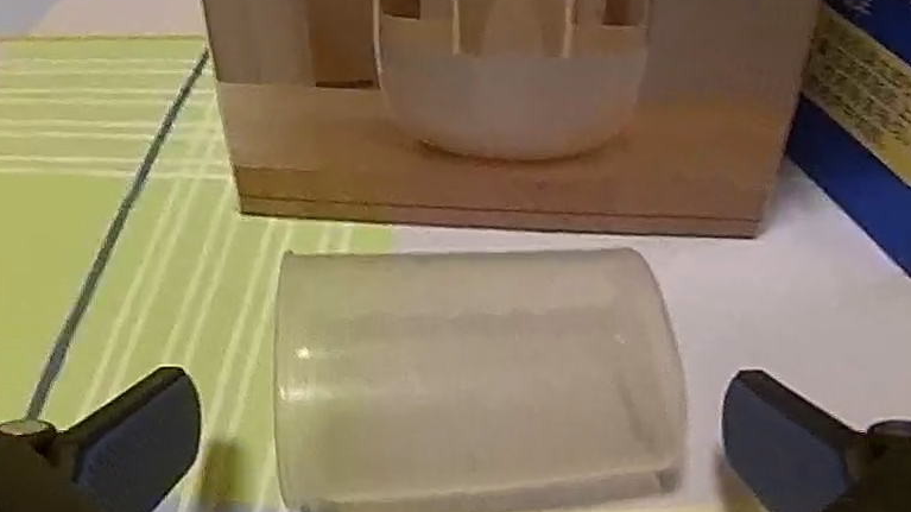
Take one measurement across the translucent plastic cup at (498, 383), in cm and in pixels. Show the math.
Physical size ≈ 7.4 cm
Endpoints: (275, 387), (682, 381)
Size in pixels = √((682 - 275)² + (387 - 381)²) = 407 px
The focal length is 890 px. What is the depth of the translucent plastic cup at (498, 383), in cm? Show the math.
Depth = focal length × physical size / size in pixels = 890 × 7.4 / 407 = 16.2 cm
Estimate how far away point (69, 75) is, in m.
0.265
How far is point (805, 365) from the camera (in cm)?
18.1
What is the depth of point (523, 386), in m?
0.155
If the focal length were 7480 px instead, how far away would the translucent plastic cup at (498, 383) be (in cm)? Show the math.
Depth = focal length × physical size / size in pixels = 7480 × 7.4 / 407 = 136.0 cm
